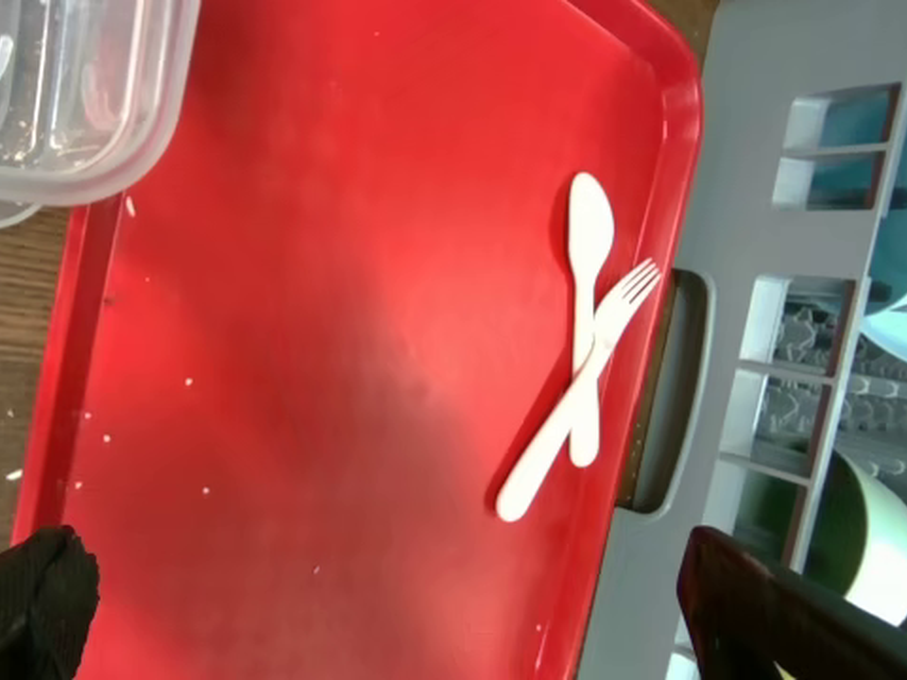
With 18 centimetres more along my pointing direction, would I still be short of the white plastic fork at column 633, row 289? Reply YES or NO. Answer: YES
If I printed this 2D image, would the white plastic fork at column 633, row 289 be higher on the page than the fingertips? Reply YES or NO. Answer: YES
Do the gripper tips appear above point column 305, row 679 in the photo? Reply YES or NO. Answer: YES
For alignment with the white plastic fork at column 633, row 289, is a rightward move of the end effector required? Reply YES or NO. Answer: YES
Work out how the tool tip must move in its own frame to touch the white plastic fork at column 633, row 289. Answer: right by 13.4 centimetres / down by 4.9 centimetres / forward by 24.2 centimetres
